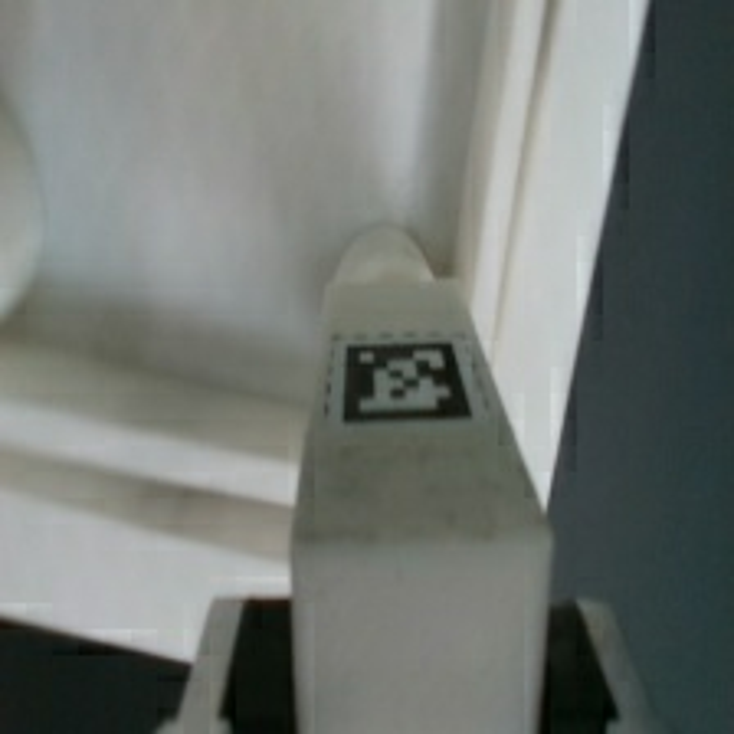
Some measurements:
line length the surface at (x=165, y=427) to the surface at (x=185, y=588) = 2.5 cm
deeper object, the surface at (x=666, y=293) vs the surface at (x=712, y=683) = The surface at (x=712, y=683)
the surface at (x=198, y=40) depth value = 14.1 cm
the surface at (x=378, y=224) depth estimate = 15.2 cm
the surface at (x=185, y=588) z distance from camera = 14.0 cm
the surface at (x=656, y=525) camera distance = 17.8 cm
